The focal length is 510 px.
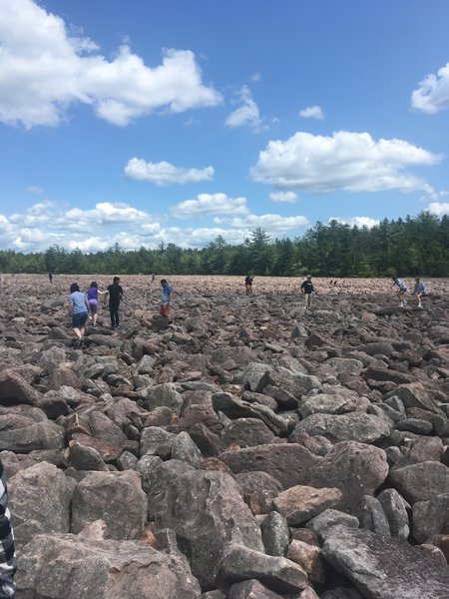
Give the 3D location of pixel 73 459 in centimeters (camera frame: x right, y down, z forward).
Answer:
(-174, 184, 580)

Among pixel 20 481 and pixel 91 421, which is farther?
pixel 91 421

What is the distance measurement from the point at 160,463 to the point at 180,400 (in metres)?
2.61

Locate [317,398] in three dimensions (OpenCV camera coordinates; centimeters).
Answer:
(150, 159, 812)

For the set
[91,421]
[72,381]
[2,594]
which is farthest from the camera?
[72,381]

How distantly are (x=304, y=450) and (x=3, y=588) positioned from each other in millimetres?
3568

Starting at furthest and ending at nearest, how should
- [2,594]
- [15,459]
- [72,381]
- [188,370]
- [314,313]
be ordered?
[314,313] → [188,370] → [72,381] → [15,459] → [2,594]

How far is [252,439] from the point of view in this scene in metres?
6.86

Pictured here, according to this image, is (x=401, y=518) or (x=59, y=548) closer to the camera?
(x=59, y=548)

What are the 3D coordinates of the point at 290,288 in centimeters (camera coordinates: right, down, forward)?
(660, -114, 5025)

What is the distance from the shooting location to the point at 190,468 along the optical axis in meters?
5.61

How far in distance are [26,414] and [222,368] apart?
5.02 meters

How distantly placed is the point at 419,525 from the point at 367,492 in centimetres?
58

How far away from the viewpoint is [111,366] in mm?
10250

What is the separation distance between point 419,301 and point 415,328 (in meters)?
8.18

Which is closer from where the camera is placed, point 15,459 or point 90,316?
point 15,459

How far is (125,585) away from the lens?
3.54m

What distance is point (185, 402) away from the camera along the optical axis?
8.45m

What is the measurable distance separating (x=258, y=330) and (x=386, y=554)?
13.3m

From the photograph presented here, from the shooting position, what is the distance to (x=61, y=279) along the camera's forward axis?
3009 inches

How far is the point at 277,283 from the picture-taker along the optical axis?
64.2 m

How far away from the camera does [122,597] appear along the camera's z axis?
3.47m

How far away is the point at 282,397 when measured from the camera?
867 cm
